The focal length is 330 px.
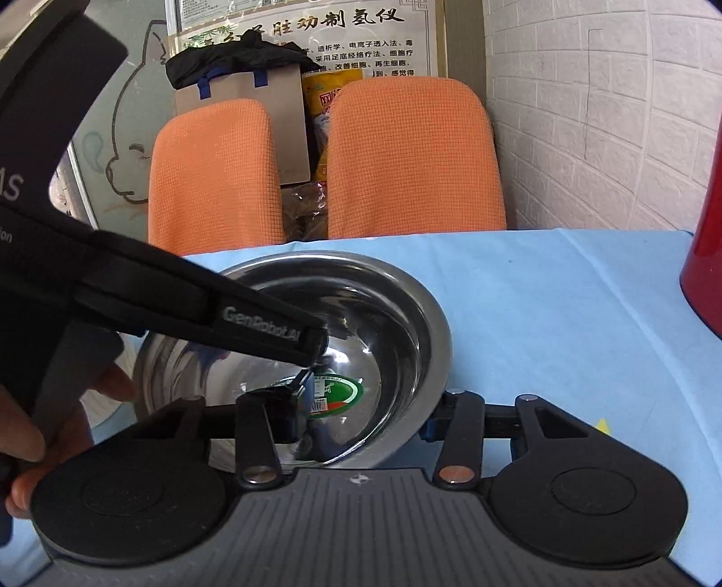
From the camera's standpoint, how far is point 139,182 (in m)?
1.198

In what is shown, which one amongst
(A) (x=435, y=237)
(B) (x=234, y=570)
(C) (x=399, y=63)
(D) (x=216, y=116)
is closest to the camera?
(B) (x=234, y=570)

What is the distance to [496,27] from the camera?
0.710 meters

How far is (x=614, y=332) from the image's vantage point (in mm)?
185

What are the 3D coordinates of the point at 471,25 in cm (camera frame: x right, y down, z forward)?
(37.0, -89.6, 80.9)

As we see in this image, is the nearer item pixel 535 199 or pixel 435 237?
pixel 435 237

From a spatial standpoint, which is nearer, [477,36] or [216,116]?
[216,116]

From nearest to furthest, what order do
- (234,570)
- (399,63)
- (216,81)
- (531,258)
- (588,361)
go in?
(234,570)
(588,361)
(531,258)
(216,81)
(399,63)

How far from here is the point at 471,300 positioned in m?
0.228

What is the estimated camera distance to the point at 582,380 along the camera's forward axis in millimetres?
161

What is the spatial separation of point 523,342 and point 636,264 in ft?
0.592

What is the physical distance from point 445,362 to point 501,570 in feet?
0.293

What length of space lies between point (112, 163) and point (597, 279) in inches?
66.80

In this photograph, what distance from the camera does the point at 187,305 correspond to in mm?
73

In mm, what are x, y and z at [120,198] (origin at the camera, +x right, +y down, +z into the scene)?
(-1111, -452, 1237)

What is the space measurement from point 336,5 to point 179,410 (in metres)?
1.215

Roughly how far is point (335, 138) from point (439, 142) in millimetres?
223

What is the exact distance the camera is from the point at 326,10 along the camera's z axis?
811mm

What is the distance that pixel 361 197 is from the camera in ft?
2.292

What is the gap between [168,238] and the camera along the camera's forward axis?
732 millimetres

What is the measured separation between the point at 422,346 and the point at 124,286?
11.1 cm

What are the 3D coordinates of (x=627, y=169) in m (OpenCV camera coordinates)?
(0.424, -0.201, 0.385)

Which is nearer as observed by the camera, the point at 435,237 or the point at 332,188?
the point at 435,237
